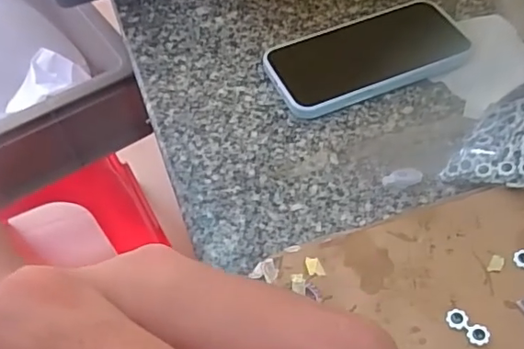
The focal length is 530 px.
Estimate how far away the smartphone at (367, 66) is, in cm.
44.3
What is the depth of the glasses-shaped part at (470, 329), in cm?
31.2
